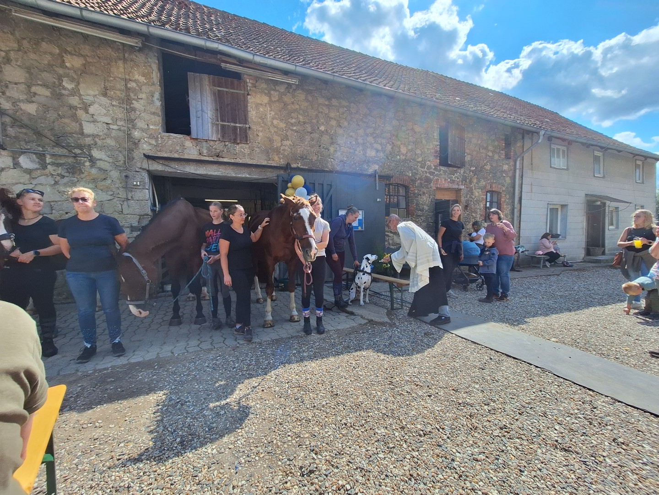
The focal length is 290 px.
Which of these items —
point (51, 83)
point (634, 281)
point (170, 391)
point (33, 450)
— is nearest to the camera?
point (33, 450)

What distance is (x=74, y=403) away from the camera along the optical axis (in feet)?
8.31

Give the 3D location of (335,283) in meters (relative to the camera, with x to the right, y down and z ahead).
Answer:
(0.11, 0.67, 5.32)

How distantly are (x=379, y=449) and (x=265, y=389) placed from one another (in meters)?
1.19

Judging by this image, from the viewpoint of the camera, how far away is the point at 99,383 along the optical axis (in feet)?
9.37

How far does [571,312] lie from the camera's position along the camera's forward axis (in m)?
5.12

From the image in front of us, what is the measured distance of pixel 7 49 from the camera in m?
5.25

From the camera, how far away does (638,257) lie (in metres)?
5.12

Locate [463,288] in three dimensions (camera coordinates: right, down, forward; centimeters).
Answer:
(324, 100, 704)

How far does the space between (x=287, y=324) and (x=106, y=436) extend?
8.52ft

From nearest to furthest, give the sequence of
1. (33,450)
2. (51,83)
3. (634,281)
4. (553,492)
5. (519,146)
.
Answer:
(33,450)
(553,492)
(634,281)
(51,83)
(519,146)

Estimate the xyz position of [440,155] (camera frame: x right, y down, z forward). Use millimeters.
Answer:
(3878, -3222, 10156)

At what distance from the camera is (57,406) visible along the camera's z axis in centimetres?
153

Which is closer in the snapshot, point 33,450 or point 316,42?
point 33,450

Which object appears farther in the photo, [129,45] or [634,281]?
[129,45]

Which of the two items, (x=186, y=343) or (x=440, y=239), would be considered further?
(x=440, y=239)

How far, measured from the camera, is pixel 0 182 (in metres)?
5.29

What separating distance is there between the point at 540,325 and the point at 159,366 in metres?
5.27

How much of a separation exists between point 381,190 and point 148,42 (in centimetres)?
636

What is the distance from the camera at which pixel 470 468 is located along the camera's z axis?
1.81 metres

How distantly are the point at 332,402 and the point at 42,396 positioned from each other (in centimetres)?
199

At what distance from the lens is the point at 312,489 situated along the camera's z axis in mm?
1677

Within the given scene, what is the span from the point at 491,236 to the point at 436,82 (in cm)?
945
